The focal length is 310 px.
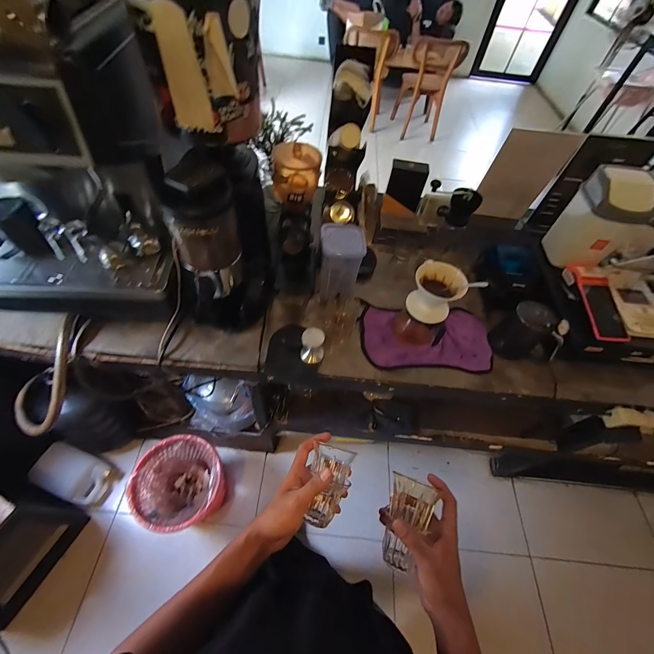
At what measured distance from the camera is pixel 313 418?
1.23 m

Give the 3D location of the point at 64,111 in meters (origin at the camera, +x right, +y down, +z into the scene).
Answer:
(-0.340, -0.276, 0.401)

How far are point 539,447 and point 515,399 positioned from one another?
22.7cm

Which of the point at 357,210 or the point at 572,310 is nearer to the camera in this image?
the point at 572,310

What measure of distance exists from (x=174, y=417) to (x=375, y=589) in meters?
1.18

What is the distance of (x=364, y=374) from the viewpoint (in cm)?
76.6

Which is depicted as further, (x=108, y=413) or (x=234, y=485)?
(x=234, y=485)

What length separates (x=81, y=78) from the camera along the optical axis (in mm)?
400

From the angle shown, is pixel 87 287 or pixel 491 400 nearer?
pixel 87 287

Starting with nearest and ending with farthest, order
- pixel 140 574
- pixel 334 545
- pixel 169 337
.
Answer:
1. pixel 169 337
2. pixel 140 574
3. pixel 334 545

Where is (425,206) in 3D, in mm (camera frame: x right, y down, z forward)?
(335, -406, 1098)

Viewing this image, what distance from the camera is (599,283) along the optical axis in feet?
2.65

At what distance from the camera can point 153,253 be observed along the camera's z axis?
0.67m

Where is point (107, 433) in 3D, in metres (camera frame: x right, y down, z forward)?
(-0.951, 0.466, 1.289)

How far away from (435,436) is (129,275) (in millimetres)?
1101

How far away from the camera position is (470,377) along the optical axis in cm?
79.1

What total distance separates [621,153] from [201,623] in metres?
1.43

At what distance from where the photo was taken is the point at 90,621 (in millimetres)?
1036

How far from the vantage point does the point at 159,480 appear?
1.18 metres

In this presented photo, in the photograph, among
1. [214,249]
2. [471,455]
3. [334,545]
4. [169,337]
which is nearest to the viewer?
[214,249]

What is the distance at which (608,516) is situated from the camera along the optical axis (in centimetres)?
145.9

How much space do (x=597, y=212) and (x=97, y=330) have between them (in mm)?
1235

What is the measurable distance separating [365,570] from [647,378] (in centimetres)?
121.0
